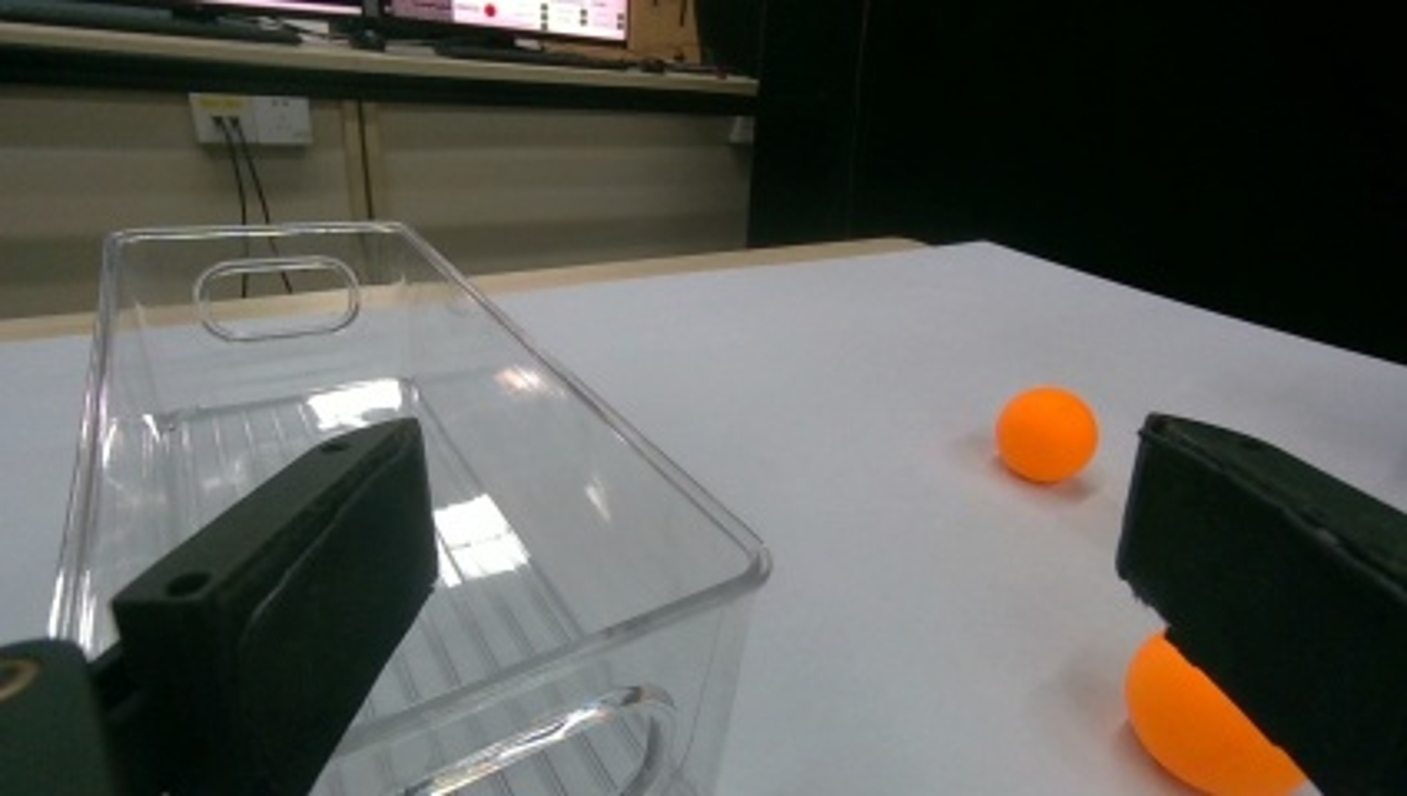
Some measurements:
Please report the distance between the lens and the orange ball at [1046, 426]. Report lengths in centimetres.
Roughly 29 centimetres

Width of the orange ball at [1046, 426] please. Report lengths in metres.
Roughly 0.04 metres

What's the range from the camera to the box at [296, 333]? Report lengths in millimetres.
Roughly 298 millimetres

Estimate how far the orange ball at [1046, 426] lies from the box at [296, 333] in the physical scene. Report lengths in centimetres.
Roughly 31 centimetres

